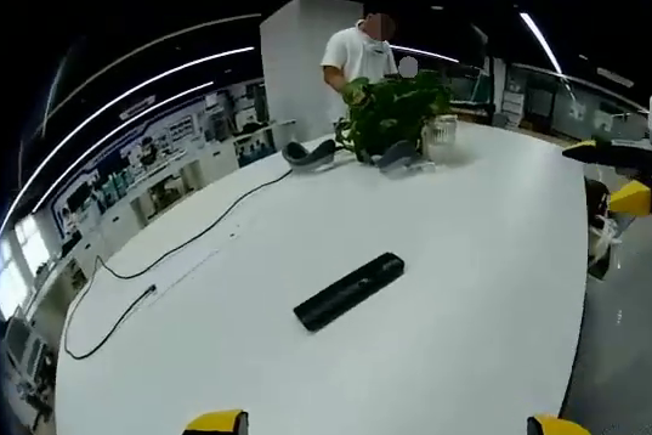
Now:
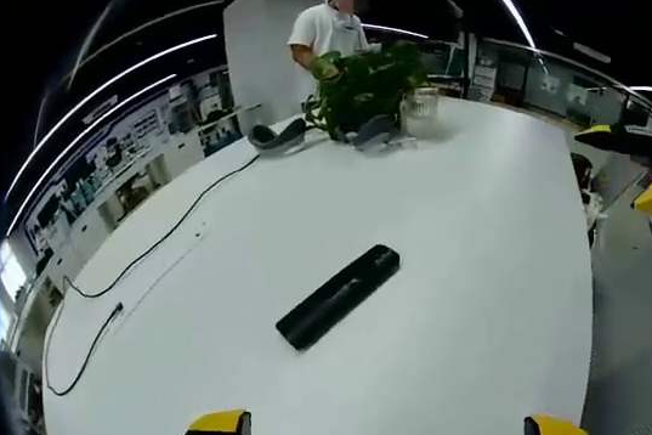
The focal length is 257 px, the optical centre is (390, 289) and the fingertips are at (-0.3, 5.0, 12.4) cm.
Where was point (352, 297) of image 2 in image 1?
[362, 292]
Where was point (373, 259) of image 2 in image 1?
[381, 264]
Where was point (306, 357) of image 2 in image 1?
[317, 339]
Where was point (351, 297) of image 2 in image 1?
[360, 292]
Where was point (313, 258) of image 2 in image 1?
[332, 261]
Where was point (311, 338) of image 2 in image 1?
[323, 320]
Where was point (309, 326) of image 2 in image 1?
[321, 312]
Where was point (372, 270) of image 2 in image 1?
[380, 272]
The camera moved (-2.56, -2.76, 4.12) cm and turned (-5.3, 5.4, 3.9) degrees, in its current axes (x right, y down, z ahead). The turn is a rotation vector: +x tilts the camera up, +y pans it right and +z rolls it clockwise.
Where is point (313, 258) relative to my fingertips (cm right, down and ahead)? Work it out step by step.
In image 1: (332, 261)
Lens distortion: small
Without the rotation = (332, 261) rotated by (5.3, -5.4, -3.9) degrees = (302, 241)
Disparity in y = 241 - 258 = -17 px
Pixels from centre = 241 - 289 = -48 px
Depth = (focal length × move down - pixels from centre × move ahead) / disparity = (257 × (-2.76) - (-48) × 4.12) / (-17) = (-709.32 - (-197.76)) / (-17) = -511.56 / (-17) = 30.1 cm
Right of the camera ≈ -9.4 cm
Down from the camera ≈ -3.8 cm
Offset = (right, down, depth) - fingertips = (-9.4, -3.8, 30.1) - (-0.3, 5.0, 12.4) = (-9.1, -8.8, 17.7) cm
Would closing now pinch that exact spot? no
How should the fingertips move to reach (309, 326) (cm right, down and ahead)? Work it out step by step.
In image 1: (321, 312)
Lens distortion: small
Without the rotation = (321, 312) rotated by (5.3, -5.4, -3.9) degrees = (296, 294)
Disparity in y = 294 - 326 = -32 px
Pixels from centre = 294 - 289 = 5 px
Depth = (focal length × move down - pixels from centre × move ahead) / disparity = (257 × (-2.76) - 5 × 4.12) / (-32) = (-709.32 - 20.6) / (-32) = -729.92 / (-32) = 22.8 cm
Right of the camera ≈ -7.6 cm
Down from the camera ≈ 3.4 cm
Offset = (right, down, depth) - fingertips = (-7.6, 3.4, 22.8) - (-0.3, 5.0, 12.4) = (-7.3, -1.6, 10.4) cm
Would closing now pinch that exact spot? no
